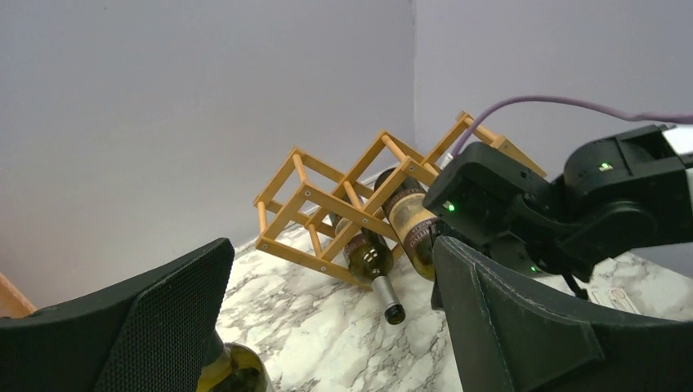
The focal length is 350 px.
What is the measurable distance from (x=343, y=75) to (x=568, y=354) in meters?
0.77

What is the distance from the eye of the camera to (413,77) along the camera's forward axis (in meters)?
0.91

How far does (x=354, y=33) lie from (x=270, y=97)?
0.23 metres

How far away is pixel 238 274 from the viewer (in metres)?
0.69

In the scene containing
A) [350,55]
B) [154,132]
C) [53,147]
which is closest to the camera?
[53,147]

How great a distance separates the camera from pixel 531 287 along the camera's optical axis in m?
0.09

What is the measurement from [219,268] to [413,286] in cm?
52.9

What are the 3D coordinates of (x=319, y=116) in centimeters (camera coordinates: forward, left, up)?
(76.9, 6.5, 18.2)

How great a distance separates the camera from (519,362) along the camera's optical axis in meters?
0.08

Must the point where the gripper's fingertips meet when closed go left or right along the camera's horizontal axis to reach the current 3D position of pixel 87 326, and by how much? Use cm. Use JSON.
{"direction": "left", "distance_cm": 4.2}

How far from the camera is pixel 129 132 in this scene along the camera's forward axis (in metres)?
0.55

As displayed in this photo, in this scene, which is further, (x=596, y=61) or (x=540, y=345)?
(x=596, y=61)

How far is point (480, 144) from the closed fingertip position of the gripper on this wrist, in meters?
0.18

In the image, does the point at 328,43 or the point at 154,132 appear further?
the point at 328,43

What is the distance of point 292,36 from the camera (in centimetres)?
65.5

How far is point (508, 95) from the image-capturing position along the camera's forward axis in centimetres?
73.6

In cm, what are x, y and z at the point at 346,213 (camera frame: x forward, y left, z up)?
(51.1, 0.4, -1.9)

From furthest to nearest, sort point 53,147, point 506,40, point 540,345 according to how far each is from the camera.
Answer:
1. point 506,40
2. point 53,147
3. point 540,345

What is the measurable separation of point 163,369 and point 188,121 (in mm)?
582

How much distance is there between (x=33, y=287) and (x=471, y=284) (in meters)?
0.70

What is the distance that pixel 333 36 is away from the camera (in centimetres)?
70.9

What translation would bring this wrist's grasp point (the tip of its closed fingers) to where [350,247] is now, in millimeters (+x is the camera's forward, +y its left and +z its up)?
(414, -8, -55)

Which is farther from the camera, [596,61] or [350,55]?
[350,55]

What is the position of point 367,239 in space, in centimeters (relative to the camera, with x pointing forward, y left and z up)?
(55.9, -2.8, -6.2)

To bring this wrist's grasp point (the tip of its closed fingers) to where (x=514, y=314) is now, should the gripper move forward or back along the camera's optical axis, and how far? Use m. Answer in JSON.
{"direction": "back", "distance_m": 0.068}

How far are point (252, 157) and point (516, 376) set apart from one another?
0.68m

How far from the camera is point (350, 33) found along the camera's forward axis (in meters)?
0.73
